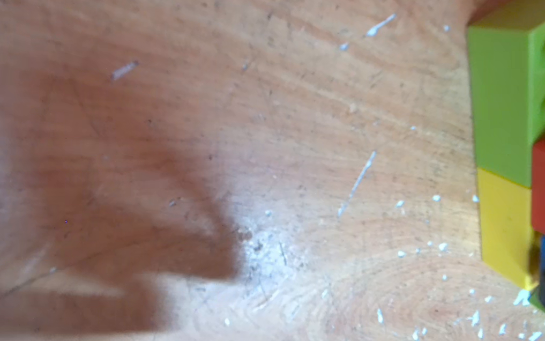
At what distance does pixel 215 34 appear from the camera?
8.2cm

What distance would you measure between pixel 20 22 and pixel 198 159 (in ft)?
0.149

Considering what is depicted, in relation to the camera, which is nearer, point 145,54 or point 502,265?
point 145,54

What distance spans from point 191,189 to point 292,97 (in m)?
0.035

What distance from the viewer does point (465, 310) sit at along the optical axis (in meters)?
0.172

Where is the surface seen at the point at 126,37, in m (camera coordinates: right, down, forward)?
(-0.031, -0.026, 0.074)

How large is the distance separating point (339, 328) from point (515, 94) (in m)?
0.093

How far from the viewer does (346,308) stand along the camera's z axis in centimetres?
13.6

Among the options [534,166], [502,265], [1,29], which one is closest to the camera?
[1,29]

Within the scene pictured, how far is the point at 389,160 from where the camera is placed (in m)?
0.118

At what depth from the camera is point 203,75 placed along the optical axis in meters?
0.084

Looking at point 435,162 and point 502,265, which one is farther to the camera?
point 502,265

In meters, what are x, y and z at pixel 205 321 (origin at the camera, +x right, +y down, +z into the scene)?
(-0.021, 0.044, 0.110)

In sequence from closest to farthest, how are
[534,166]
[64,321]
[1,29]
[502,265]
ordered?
[1,29] → [64,321] → [534,166] → [502,265]

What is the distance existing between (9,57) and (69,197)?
30mm

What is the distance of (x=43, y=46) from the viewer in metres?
0.068

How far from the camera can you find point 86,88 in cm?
7.4

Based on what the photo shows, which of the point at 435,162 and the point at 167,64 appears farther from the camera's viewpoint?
the point at 435,162

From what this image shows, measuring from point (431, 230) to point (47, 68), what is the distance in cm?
13.2

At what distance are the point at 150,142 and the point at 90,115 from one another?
14mm

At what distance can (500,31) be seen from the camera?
0.105 meters

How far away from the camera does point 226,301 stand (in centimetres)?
11.1

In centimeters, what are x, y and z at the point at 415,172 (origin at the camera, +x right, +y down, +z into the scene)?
(4.7, 0.1, 12.5)
